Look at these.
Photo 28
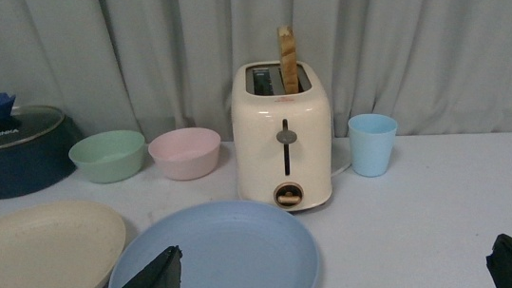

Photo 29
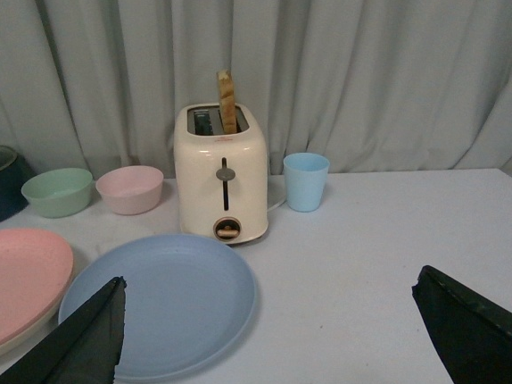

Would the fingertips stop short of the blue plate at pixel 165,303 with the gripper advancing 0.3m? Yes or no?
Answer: no
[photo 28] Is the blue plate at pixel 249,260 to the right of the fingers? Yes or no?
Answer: no
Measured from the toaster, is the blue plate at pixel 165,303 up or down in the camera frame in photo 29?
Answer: down
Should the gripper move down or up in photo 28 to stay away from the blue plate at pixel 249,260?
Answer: up
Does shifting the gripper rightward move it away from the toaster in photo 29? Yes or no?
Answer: yes
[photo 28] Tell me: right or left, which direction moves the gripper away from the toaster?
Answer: right
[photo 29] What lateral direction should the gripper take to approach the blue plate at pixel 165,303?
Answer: left
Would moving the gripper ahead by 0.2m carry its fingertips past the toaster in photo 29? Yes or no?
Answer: no
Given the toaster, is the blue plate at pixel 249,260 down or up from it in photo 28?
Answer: down
